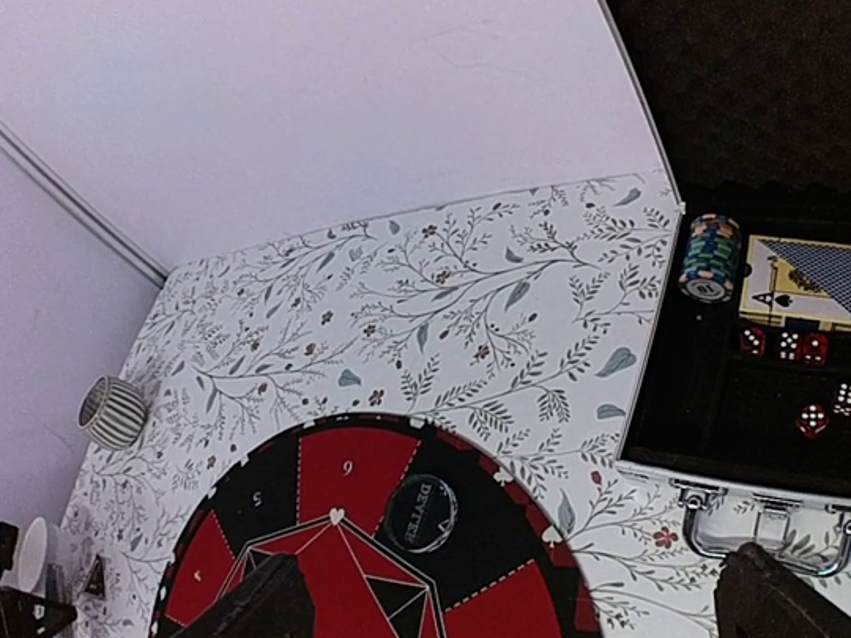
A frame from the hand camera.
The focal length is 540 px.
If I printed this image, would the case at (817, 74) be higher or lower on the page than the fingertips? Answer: The case at (817, 74) is higher in the image.
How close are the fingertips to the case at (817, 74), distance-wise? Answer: That's about 11.8 in.
